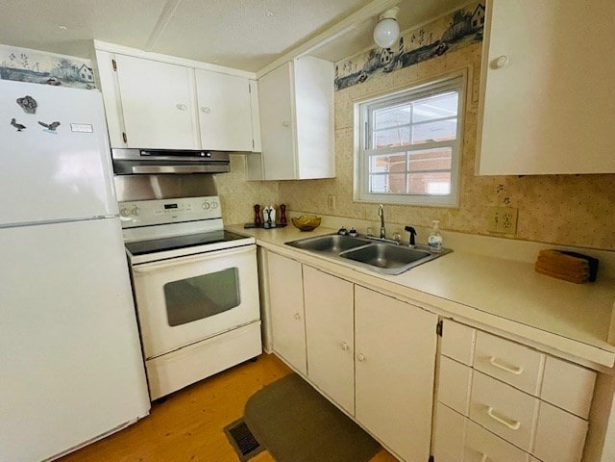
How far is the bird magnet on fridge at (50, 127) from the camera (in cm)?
120.5
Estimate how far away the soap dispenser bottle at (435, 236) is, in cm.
154.6
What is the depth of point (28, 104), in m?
1.152
